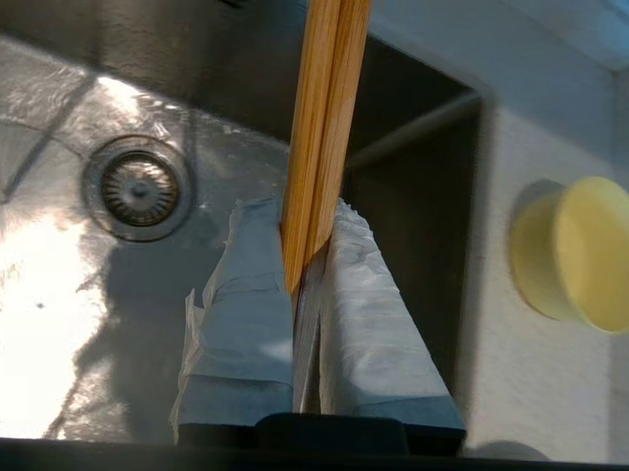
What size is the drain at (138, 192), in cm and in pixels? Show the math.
Physical span ≈ 12.1 cm
Endpoints: (138, 136), (138, 241)
Span in the image = 241 - 136 = 105 px
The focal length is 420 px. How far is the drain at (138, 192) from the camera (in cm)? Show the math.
Distance from the camera = focal length × physical span / span in the image = 420 × 12.1 / 105 = 48.4 cm
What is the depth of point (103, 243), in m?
0.452
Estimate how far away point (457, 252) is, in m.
0.365
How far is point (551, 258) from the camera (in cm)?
32.6
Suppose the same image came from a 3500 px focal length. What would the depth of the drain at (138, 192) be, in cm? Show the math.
Distance from the camera = focal length × physical span / span in the image = 3500 × 12.1 / 105 = 403.3 cm
